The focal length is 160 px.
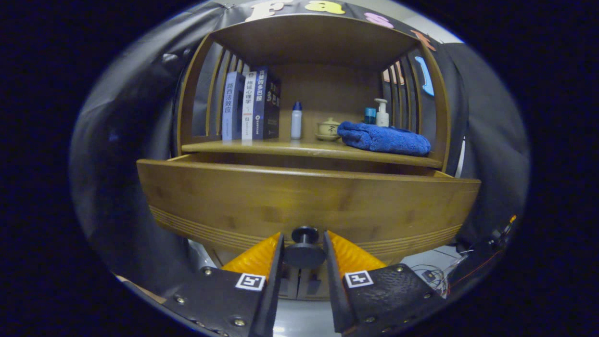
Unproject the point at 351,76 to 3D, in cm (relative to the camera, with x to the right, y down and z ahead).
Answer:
(19.4, -40.9, 48.2)

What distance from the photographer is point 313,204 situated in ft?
0.47

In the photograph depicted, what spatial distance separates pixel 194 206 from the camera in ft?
0.52

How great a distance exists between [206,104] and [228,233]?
0.63m

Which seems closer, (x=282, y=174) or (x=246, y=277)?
(x=246, y=277)

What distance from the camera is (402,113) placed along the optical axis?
364 millimetres

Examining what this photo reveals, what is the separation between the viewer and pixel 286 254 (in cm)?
11.2

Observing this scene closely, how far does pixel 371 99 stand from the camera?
0.50 meters

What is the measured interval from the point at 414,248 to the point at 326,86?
59.9cm

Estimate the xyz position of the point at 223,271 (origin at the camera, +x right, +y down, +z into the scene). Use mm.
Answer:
(-46, 68, 64)

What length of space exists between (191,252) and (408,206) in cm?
91.6

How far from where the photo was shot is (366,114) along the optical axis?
17.64 inches

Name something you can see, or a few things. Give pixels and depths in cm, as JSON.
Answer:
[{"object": "folded blue towel", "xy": [384, 138], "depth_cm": 23.8}, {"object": "small white bottle", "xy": [296, 120], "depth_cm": 45.6}, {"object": "tabletop", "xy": [280, 147], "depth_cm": 23.9}, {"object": "lidded ceramic cup", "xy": [328, 129], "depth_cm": 43.7}, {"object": "drawer", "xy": [307, 207], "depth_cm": 14.5}, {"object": "pump bottle", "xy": [381, 113], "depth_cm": 42.6}]

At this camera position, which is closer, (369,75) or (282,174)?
(282,174)

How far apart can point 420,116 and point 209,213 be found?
468 mm

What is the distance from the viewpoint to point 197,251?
1.975ft

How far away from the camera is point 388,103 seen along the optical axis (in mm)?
449

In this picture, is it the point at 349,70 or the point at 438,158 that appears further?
the point at 349,70
